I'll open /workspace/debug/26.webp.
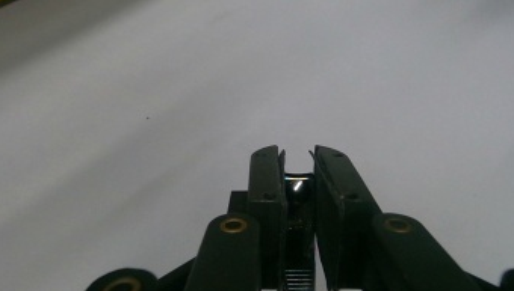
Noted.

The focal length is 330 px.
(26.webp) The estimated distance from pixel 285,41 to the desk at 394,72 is 6.8 centimetres.
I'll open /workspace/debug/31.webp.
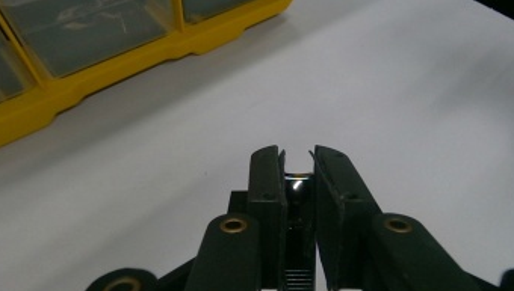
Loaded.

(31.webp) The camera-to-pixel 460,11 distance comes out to 41.1 centimetres.
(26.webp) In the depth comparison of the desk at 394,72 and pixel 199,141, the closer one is pixel 199,141.
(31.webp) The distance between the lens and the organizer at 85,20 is 24.1 centimetres.
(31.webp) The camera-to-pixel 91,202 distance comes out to 22.3 centimetres.
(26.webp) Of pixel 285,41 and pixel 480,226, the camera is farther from pixel 285,41.
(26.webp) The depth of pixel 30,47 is 18.8 centimetres.
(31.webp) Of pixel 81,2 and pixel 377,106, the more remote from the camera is pixel 377,106.
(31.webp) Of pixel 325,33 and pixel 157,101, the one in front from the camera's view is pixel 157,101.
